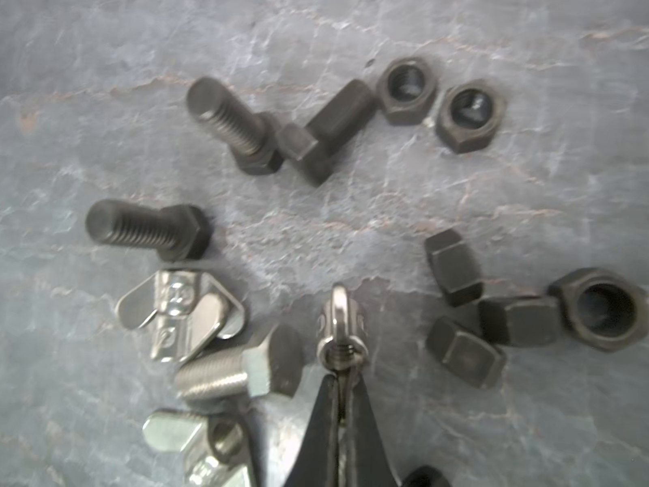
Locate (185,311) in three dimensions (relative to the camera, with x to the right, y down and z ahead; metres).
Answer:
(-0.057, 0.026, 0.119)

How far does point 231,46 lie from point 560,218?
166 millimetres

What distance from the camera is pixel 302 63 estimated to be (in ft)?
0.42

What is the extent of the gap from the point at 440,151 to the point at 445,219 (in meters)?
0.03

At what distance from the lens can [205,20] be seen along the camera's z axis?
15.0cm

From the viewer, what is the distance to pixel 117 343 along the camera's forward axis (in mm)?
146

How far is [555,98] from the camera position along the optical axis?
0.310 feet

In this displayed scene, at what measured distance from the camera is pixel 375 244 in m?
0.11

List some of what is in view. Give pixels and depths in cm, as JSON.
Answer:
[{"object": "dark grey marbled tabletop", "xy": [573, 189], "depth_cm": 9.1}, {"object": "small silver wing nut", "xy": [340, 333], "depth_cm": 9.1}, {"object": "silver threaded bolt", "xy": [232, 374], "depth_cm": 10.6}]

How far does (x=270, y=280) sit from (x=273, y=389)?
1.65 inches

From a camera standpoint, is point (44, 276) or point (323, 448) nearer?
point (323, 448)

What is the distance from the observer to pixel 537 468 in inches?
3.44

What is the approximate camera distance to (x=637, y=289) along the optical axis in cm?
7.4

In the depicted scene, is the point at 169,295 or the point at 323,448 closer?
the point at 323,448

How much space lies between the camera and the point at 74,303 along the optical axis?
0.516 ft

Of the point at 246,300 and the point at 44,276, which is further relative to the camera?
the point at 44,276

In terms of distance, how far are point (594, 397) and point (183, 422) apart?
144 millimetres

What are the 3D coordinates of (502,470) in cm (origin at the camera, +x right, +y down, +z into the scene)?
(6.0, 7.1, 9.0)
